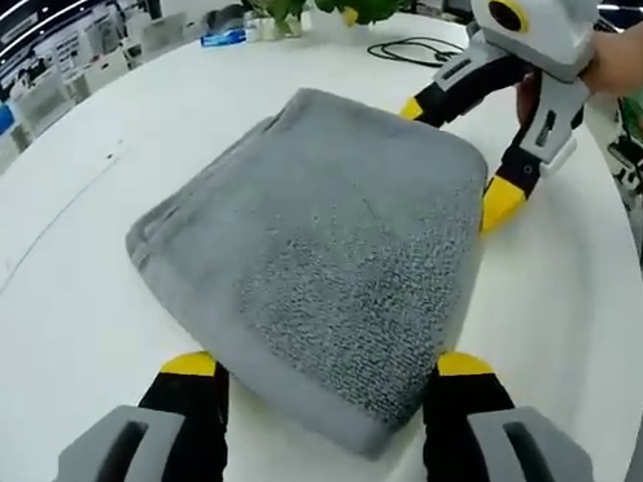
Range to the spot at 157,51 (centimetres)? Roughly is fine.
165 cm
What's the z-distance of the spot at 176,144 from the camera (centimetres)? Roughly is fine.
26 cm
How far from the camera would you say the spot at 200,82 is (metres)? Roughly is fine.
0.38 m
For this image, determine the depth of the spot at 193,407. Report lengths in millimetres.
66 mm
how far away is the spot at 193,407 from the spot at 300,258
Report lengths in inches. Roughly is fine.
3 in
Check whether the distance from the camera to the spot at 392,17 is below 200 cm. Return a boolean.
true
